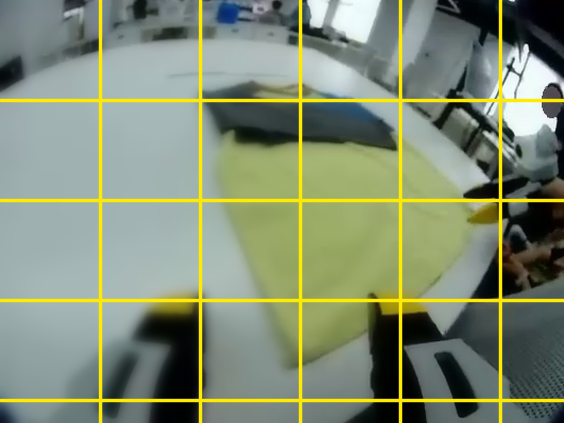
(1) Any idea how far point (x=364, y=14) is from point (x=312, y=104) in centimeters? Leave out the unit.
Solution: 529.8
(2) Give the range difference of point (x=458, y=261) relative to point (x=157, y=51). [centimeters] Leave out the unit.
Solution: -32.9
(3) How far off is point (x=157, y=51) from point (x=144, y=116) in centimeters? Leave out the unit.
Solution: 52.6
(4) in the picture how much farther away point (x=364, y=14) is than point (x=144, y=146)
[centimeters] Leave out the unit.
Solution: 304.2
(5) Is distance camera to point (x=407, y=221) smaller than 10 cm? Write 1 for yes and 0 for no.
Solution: 0
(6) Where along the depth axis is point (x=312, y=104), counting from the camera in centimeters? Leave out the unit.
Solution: 37.0
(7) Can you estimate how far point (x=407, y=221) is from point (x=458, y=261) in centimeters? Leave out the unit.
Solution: 8.5
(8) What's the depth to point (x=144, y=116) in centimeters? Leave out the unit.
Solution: 25.9
